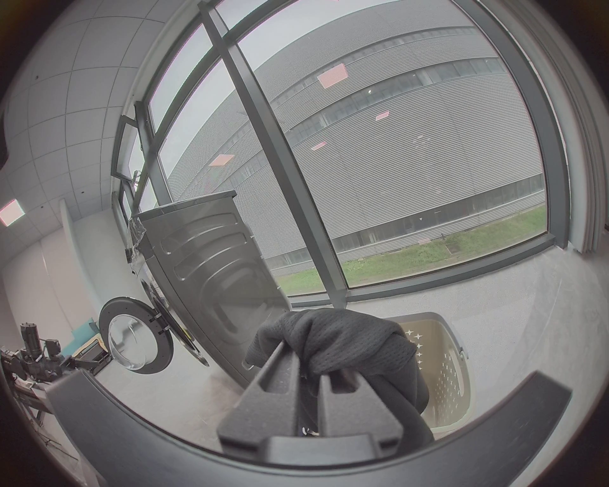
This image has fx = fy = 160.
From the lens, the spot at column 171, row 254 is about 15.0 in away.
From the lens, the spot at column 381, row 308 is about 32.2 in away.
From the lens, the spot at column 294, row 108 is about 29.7 in away.
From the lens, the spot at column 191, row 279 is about 16.3 in away.
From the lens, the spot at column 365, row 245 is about 36.0 in away.
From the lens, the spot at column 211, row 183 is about 46.3 in away.
